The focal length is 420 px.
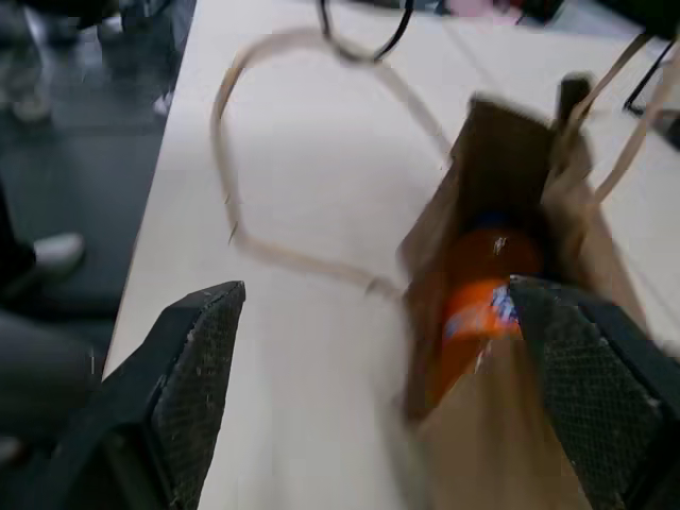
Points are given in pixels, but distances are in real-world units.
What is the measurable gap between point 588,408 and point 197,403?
0.225ft

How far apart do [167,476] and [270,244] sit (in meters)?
0.23

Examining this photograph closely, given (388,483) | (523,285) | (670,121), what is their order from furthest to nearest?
(670,121), (388,483), (523,285)

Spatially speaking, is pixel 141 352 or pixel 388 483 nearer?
pixel 141 352

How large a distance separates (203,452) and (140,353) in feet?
0.07

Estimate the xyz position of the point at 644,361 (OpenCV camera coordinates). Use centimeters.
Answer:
(4.9, 1.7, 6.4)

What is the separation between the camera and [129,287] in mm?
257

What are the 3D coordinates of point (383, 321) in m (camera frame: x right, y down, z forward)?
(0.030, 0.043, 0.259)

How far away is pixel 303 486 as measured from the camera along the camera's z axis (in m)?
0.19

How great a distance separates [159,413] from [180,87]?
420mm

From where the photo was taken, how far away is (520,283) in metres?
0.10

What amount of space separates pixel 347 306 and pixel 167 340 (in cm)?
19.9

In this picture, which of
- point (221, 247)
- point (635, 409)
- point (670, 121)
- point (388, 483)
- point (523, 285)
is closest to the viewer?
point (635, 409)

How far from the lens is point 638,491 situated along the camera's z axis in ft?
0.21

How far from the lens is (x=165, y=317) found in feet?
0.25

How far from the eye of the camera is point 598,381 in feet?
0.23

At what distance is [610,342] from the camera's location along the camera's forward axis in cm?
6.9

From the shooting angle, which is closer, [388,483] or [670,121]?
[388,483]

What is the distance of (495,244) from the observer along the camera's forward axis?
23.7 centimetres

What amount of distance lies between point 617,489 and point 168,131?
38.5cm

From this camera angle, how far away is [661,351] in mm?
67

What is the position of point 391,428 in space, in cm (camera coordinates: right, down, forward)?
(3.0, 9.2, 21.5)

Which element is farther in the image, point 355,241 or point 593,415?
point 355,241
